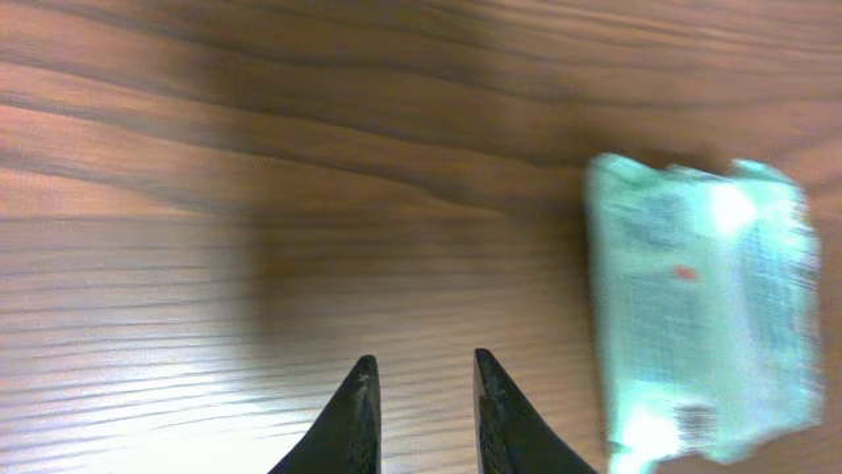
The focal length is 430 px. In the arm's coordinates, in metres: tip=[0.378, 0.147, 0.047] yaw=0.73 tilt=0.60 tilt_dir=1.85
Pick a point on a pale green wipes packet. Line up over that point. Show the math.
Pale green wipes packet: pixel (705, 241)
Where the gripper would land: (372, 351)
Error right in the image ≈ 0.118 m
Error up in the image ≈ 0.039 m
Image right, in the arm's axes = (cos(yaw), sin(yaw)) = (cos(0.73), sin(0.73)) = (0.745, 0.667)
Image up, in the arm's axes = (-sin(yaw), cos(yaw)) = (-0.667, 0.745)
Move = error right × image right + error up × image up = 0.118 × (0.745, 0.667) + 0.039 × (-0.667, 0.745) = (0.062, 0.108) m
New position = tip + move = (0.378, 0.147) + (0.062, 0.108) = (0.440, 0.255) m
Distance to move = √(0.062² + 0.108²) = 0.125 m
Lined up before the move (within 0.02 m)? 0.125 ≥ 0.02, so no
